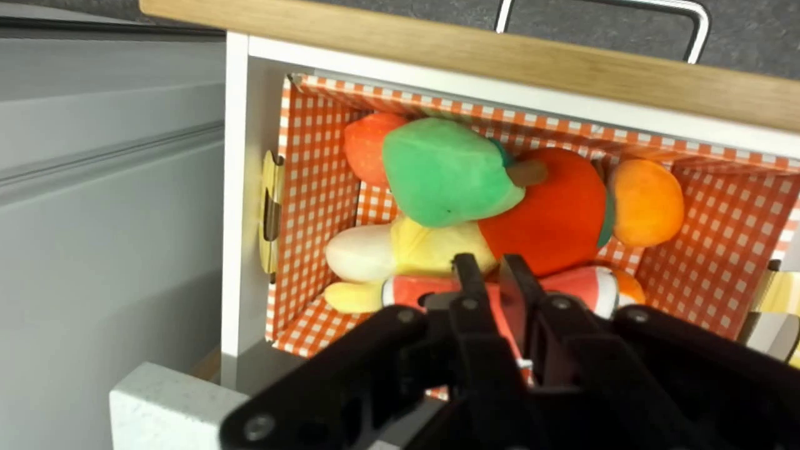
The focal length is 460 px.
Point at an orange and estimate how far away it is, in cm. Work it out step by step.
Position in the image: (647, 203)
Edge pixels: (615, 203), (683, 202)
Apparent size = √((683 - 615)² + (203 - 202)²) = 68 px
Real size ≈ 4.0 cm
Depth = focal length × real size / apparent size = 460 × 4.0 / 68 = 27.1 cm
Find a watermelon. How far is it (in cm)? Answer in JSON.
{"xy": [419, 286], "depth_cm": 28.1}
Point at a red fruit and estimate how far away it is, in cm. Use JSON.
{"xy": [550, 219], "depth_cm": 26.6}
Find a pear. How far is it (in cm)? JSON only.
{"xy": [447, 172], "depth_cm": 24.5}
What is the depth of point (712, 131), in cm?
21.1
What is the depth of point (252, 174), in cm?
28.9
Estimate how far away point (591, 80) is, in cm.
19.9
